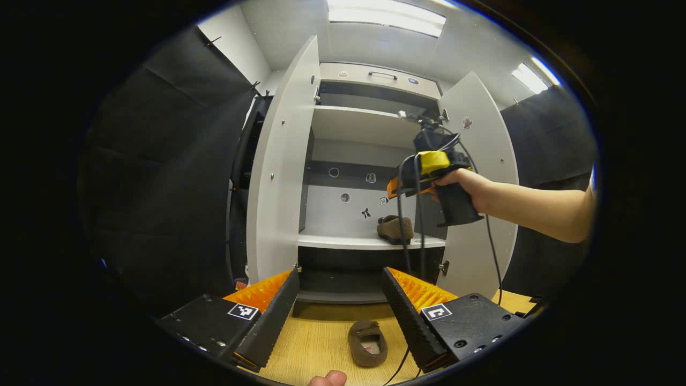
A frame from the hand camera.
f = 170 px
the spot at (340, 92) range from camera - 58.0 cm.
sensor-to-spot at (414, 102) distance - 57.9 cm.
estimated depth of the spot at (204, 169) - 65.2 cm.
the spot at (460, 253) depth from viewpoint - 36.2 cm.
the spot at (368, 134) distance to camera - 66.9 cm.
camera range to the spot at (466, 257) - 33.3 cm.
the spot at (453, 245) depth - 40.3 cm.
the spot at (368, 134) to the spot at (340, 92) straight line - 23.8 cm.
